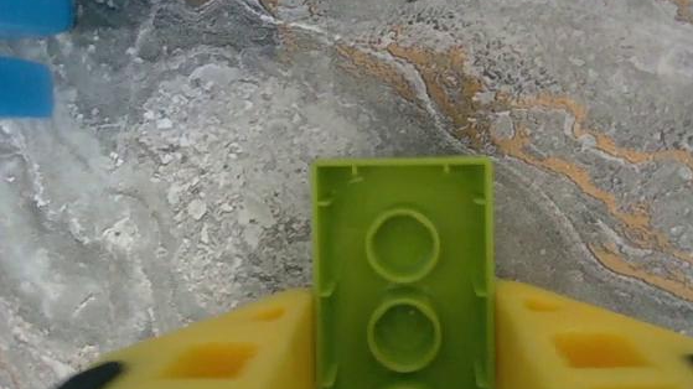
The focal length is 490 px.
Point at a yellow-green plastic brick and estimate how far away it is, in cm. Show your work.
Position in the image: (403, 226)
Opposite edges: (315, 291), (494, 288)
Size in the image = sqrt((494 - 315)**2 + (291 - 288)**2) = 179 px
True size ~ 3.2 cm
Depth = focal length * true size / size in the image = 490 * 3.2 / 179 = 8.8 cm
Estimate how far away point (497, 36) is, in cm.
9.8
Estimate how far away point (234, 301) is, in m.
0.100
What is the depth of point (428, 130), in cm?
9.8
